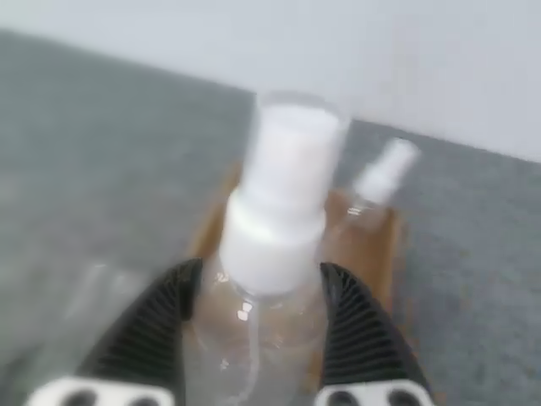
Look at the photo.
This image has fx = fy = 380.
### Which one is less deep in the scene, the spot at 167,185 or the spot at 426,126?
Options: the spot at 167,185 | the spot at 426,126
the spot at 167,185

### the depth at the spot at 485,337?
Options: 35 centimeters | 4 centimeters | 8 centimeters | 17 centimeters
35 centimeters

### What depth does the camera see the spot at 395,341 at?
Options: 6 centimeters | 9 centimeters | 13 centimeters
9 centimeters

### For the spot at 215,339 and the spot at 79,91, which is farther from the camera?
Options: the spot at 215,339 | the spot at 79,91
the spot at 79,91

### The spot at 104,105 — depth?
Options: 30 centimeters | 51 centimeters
51 centimeters

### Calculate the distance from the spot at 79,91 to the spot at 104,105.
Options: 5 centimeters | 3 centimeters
5 centimeters

